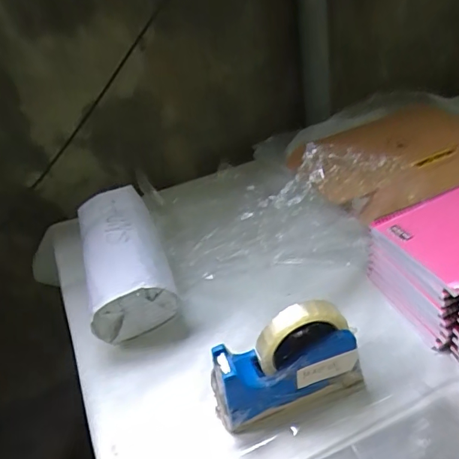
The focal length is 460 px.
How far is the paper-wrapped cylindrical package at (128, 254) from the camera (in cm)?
67.4
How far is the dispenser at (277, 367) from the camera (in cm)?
49.6
